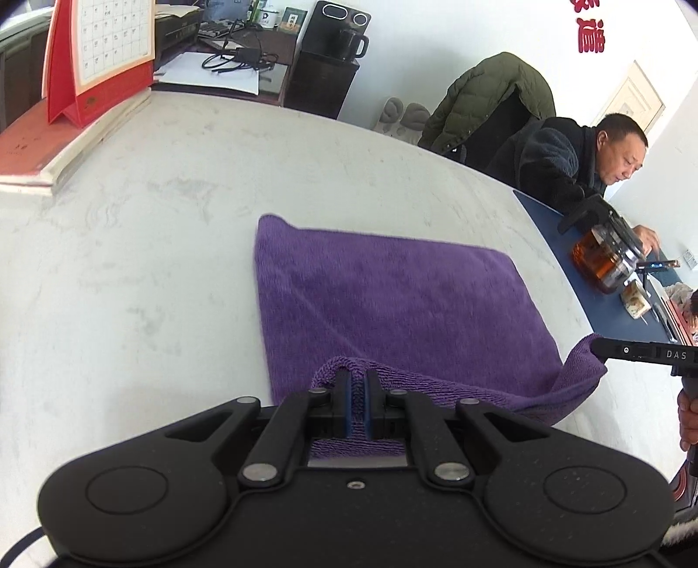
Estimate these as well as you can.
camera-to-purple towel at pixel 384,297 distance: 27.9 cm
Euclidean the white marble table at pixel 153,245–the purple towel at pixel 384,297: 20.0 cm
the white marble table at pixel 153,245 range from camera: 22.2 cm
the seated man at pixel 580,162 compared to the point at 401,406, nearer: the point at 401,406
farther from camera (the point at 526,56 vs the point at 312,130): the point at 526,56
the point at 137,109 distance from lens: 32.0 cm
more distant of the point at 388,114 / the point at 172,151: the point at 388,114
